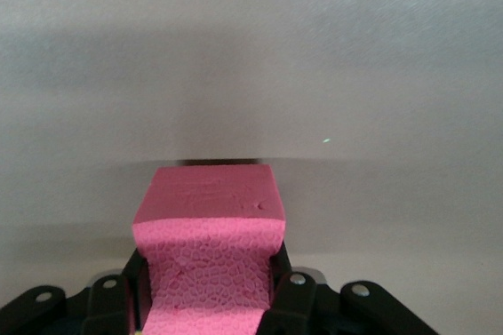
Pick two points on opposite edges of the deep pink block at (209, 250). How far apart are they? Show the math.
Physical span ≈ 5.3 cm
Edges: (139, 250), (277, 250)
Span in the image = 277 − 139 = 138 px
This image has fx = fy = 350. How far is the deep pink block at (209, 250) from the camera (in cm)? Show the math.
Distance = focal length × physical span ÷ span in the image = 350 × 5.3 ÷ 138 = 13.4 cm
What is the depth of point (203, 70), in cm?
18.4
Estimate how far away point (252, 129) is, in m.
0.19
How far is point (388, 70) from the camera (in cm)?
18.1
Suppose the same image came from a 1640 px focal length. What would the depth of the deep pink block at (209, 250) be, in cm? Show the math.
Distance = focal length × physical span ÷ span in the image = 1640 × 5.3 ÷ 138 = 63.0 cm
